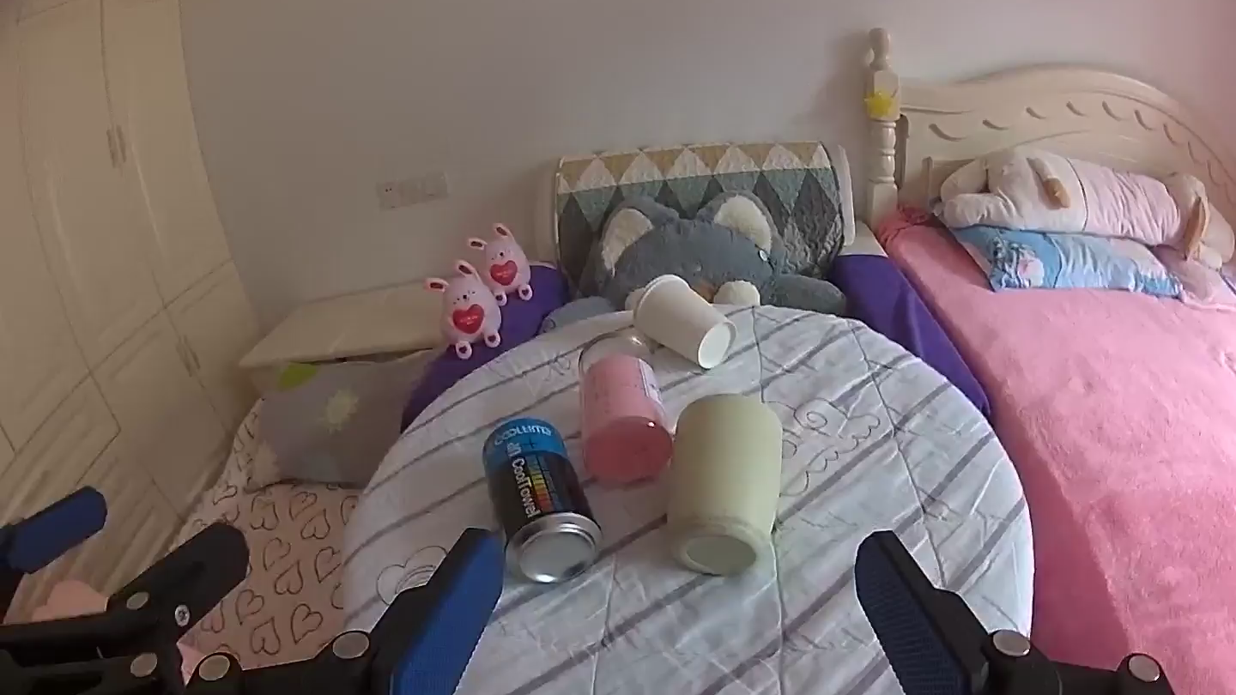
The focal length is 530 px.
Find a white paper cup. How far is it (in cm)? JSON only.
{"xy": [675, 317], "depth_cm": 51.9}
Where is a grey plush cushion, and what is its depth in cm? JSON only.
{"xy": [331, 420], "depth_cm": 104.0}
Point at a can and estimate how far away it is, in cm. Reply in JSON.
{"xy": [546, 517], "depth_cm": 30.4}
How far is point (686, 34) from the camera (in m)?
1.066
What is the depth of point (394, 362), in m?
1.150
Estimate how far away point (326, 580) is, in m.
0.831
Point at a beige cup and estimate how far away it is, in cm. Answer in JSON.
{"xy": [727, 456], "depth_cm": 33.2}
